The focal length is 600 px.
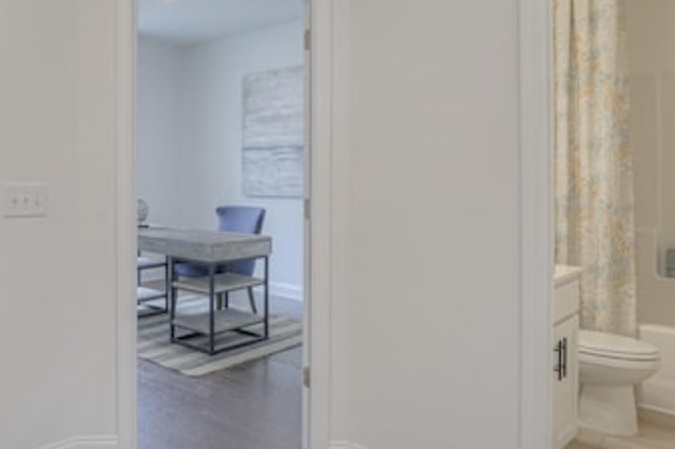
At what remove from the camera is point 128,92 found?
2326 millimetres

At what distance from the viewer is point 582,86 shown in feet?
11.6

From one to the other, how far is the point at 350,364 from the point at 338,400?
6.3 inches

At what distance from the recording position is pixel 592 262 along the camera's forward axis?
3.57 m

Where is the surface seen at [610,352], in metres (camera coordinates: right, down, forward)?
(1.26, 0.60, 3.18)

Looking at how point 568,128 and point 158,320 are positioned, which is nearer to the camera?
point 568,128

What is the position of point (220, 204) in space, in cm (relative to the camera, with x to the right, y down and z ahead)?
(-132, -22, 654)

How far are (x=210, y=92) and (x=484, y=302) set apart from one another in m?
5.07

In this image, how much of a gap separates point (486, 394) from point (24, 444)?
1.73 m

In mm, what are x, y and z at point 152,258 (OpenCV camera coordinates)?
(-1828, 337, 5687)

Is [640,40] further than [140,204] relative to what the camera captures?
No

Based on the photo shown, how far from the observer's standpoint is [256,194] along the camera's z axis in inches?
244

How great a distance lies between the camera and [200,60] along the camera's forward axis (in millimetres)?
6623

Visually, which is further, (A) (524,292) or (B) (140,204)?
(B) (140,204)

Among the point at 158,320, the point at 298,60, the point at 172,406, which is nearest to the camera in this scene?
the point at 172,406

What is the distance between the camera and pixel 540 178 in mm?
2087

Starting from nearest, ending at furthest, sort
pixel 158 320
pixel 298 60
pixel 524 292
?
pixel 524 292 → pixel 158 320 → pixel 298 60

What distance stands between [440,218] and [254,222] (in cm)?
324

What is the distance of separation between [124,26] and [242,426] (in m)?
1.96

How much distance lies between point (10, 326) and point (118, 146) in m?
0.82

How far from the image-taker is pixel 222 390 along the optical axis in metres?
3.42

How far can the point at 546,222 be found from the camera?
2.11 m

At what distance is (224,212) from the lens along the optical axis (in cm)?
569
